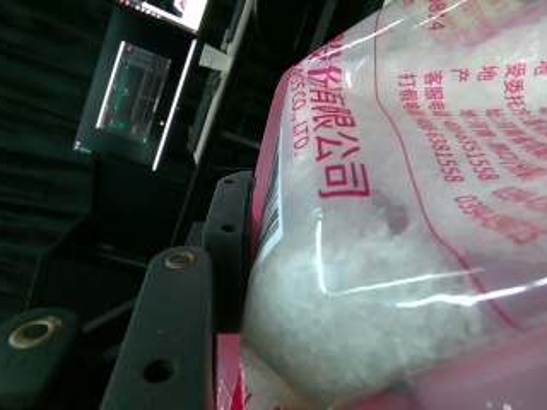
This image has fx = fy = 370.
What is the depth value of the granules located at x=356, y=289? Use a full sentence.
In camera coordinates, the granules located at x=356, y=289 has a depth of 0.07 m.

If you measured from the camera, would point x=125, y=246 or point x=245, y=58 be closer? Use a full sentence.
In the comparison between point x=125, y=246 and point x=245, y=58, the closer to the camera is point x=245, y=58.

Let me know the depth of point x=173, y=180. Use a full sentence.
Seen from the camera, point x=173, y=180 lies at a depth of 1.85 m.

Hey, which is nearer the camera, point x=14, y=111 or point x=436, y=325? Use a full sentence.
Between point x=14, y=111 and point x=436, y=325, the one more in the foreground is point x=436, y=325.

